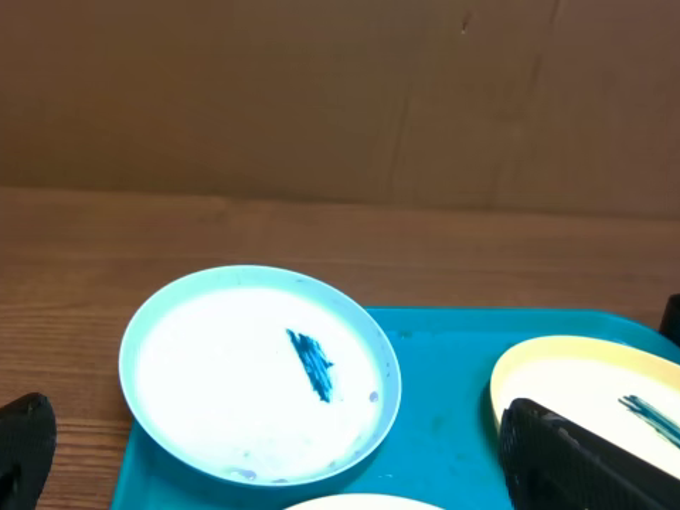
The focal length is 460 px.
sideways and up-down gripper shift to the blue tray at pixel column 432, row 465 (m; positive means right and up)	[0.092, -0.161]
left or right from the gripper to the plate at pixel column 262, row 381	left
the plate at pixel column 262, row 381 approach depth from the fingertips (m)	0.172
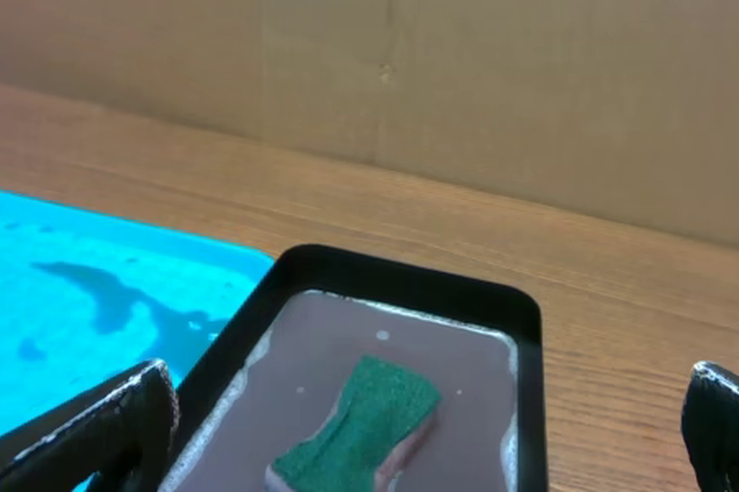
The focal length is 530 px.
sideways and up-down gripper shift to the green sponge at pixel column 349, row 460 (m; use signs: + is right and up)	[-0.038, -0.153]
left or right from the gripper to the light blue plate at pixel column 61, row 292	left
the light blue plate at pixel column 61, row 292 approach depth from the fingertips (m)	0.230
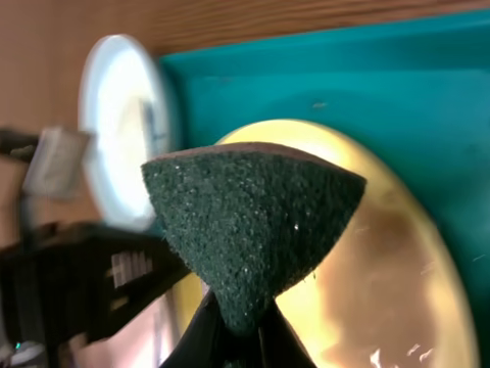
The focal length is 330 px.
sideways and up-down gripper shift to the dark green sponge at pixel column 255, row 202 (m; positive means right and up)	[0.004, 0.036]
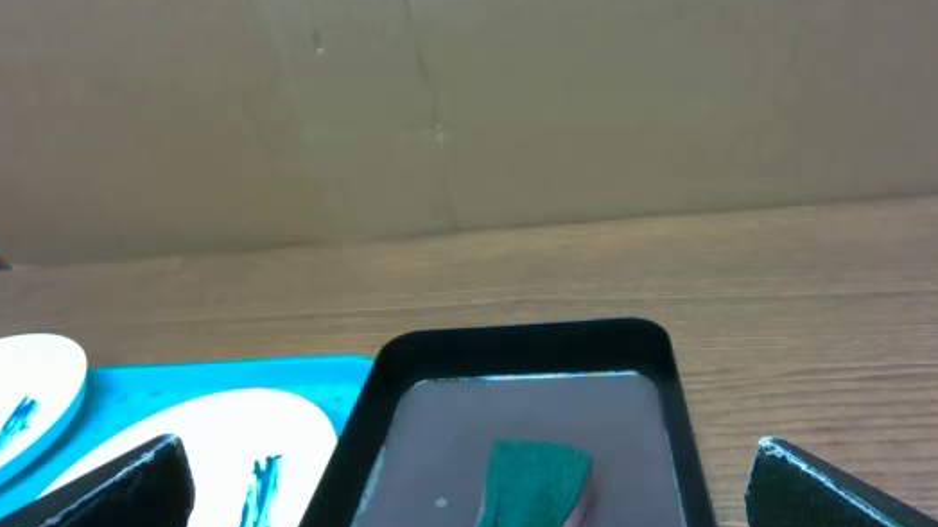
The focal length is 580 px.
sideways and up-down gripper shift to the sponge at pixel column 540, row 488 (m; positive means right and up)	[0.035, -0.148]
